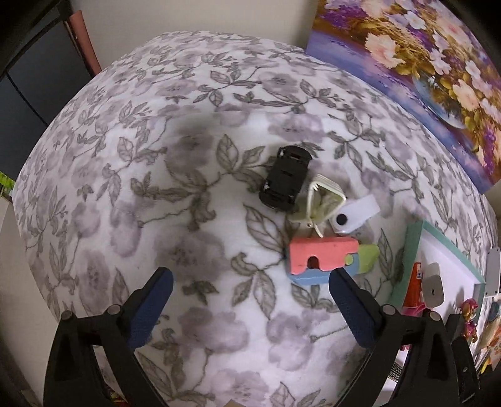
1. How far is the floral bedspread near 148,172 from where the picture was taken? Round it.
8 inches
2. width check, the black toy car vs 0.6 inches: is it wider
Yes
